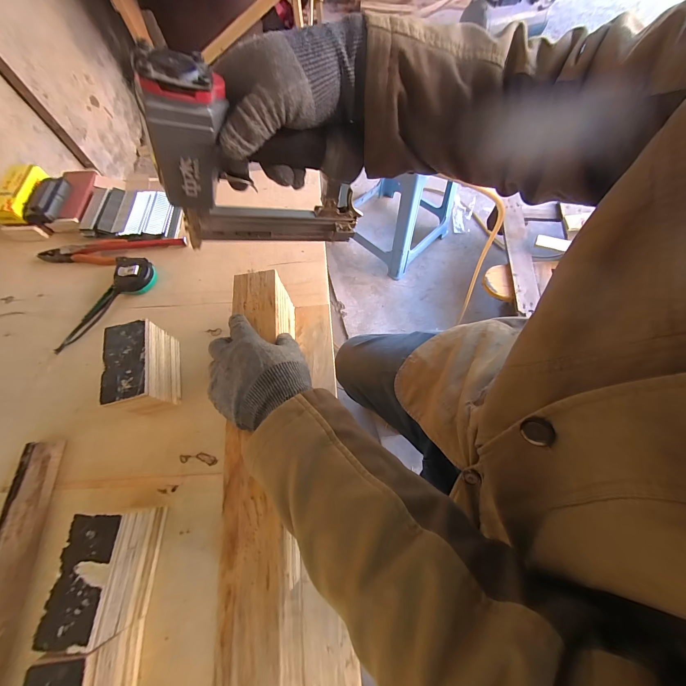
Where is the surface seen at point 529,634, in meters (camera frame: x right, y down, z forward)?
(0.091, 0.142, 0.144)

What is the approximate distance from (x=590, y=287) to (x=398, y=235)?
963 mm

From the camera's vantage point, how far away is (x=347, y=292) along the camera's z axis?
1.22m

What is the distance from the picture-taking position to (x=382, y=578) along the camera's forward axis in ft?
0.59

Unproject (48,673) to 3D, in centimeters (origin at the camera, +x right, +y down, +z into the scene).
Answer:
(-28.1, 31.5, 28.0)

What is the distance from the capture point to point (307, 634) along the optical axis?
1.089ft

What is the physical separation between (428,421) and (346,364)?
0.24m

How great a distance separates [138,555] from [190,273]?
1.443 feet

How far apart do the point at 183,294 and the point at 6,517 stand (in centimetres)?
39.0

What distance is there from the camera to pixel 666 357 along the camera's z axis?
16.8 centimetres

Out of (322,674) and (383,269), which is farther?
(383,269)

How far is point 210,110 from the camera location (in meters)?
0.23

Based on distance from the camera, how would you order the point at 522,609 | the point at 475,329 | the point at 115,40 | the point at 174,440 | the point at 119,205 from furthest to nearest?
the point at 115,40, the point at 119,205, the point at 475,329, the point at 174,440, the point at 522,609

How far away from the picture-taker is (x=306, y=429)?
9.68 inches

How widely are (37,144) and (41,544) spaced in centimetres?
129.8

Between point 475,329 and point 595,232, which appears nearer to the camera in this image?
point 595,232

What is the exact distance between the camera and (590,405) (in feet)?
0.59

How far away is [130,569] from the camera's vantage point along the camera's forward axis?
1.116 ft

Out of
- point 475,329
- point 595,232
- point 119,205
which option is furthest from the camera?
point 119,205

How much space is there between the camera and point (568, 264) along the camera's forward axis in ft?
0.68

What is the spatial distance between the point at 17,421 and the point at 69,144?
1.21 m

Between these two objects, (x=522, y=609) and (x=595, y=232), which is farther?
(x=595, y=232)

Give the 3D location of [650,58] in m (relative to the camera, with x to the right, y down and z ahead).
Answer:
(0.216, -0.199, 0.206)
